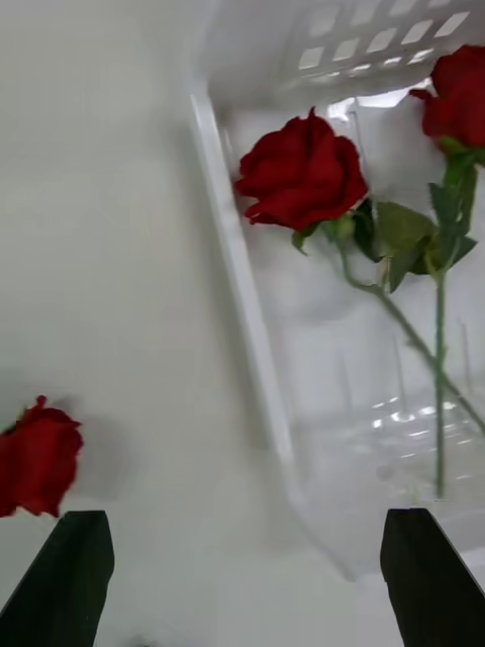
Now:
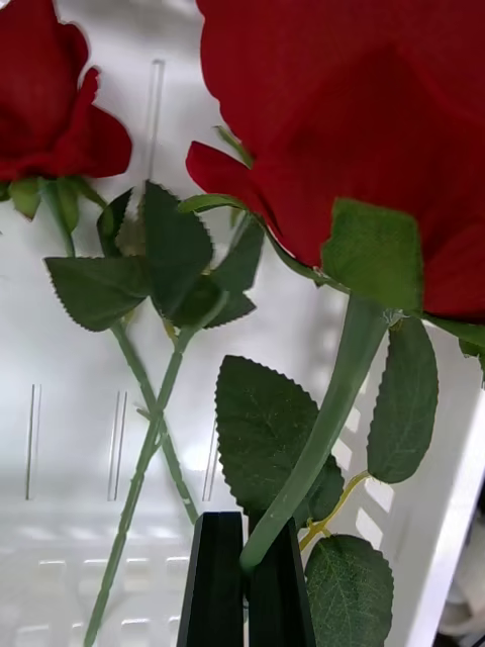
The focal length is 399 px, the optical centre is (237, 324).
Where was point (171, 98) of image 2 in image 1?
[367, 131]
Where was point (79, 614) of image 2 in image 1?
[421, 481]
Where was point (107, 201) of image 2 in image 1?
[348, 213]
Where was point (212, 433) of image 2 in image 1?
[460, 345]
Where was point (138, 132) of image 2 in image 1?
hidden
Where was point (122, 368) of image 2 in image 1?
[387, 319]
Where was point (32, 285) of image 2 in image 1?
[318, 284]
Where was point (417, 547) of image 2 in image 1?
out of view
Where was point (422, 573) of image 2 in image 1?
out of view
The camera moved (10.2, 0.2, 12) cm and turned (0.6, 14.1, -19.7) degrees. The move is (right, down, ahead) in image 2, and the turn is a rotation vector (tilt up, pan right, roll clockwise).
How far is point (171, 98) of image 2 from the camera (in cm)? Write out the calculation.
Match in image 1: (367, 131)
Lens distortion: small
Without the rotation = (367, 131) rotated by (-0.6, -14.1, 19.7) degrees = (318, 183)
Disparity in x = 318 - 171 = 147 px
Pixels from centre = 318 - 237 = 81 px
Depth = (focal length · move right - pixels from centre · move ahead) / disparity = (399 · 10.2 - 81 · 12) / 147 = (4069.8 - 972) / 147 = 3097.8 / 147 = 21.1 cm
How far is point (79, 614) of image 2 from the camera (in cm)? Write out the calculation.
Match in image 1: (421, 481)
Lens distortion: small
Without the rotation = (421, 481) rotated by (-0.6, -14.1, 19.7) degrees = (256, 510)
Disparity in x = 256 - 79 = 177 px
Pixels from centre = 256 - 237 = 19 px
Depth = (focal length · move right - pixels from centre · move ahead) / disparity = (399 · 10.2 - 19 · 12) / 177 = (4069.8 - 228) / 177 = 3841.8 / 177 = 21.7 cm
